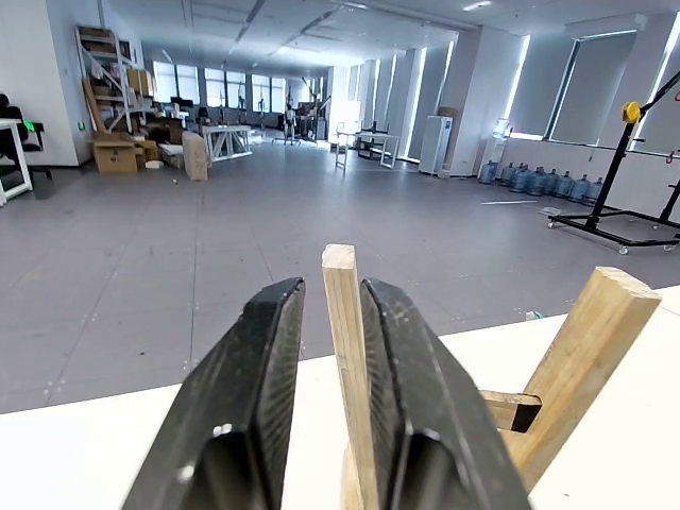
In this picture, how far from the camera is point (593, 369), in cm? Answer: About 11.5 cm
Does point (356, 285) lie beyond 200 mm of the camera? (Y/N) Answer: N
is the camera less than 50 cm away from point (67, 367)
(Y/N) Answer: N
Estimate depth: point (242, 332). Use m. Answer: About 0.067 m
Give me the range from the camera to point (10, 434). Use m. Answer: About 0.289 m
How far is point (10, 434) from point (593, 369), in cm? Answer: About 44.7 cm
